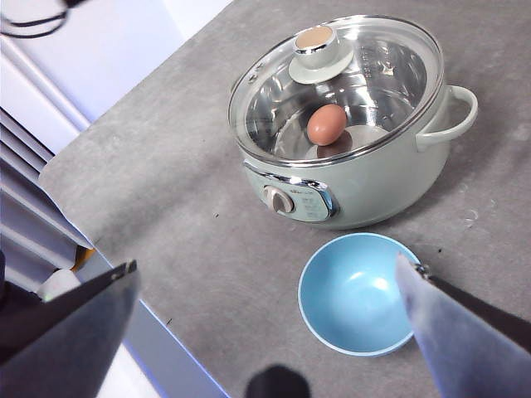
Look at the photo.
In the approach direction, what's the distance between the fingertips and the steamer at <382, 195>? Ignoring sideways offset, the steamer at <382, 195> is ahead of the fingertips along the gripper's pointing direction by 24.1 cm.
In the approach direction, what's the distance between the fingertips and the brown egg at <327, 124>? Ignoring sideways offset, the brown egg at <327, 124> is ahead of the fingertips along the gripper's pointing direction by 34.1 cm.
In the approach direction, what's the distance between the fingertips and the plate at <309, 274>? Ignoring sideways offset, the plate at <309, 274> is ahead of the fingertips along the gripper's pointing direction by 21.4 cm.
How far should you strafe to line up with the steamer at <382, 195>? To be in line with the steamer at <382, 195>, the fingertips should slide 11.3 cm right.
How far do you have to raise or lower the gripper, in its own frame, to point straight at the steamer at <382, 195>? For the arm to point straight at the steamer at <382, 195>, its up/down shift in the tool frame is 6.3 cm down.
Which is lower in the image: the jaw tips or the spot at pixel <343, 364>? In the image, the spot at pixel <343, 364> appears lower than the jaw tips.
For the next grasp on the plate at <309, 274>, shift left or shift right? To reach the plate at <309, 274>, the hand has to go right.
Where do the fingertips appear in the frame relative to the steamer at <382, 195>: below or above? The fingertips appear below the steamer at <382, 195> in the frame.
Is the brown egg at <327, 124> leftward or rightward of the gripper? The lateral correction needed for the brown egg at <327, 124> is to the right.
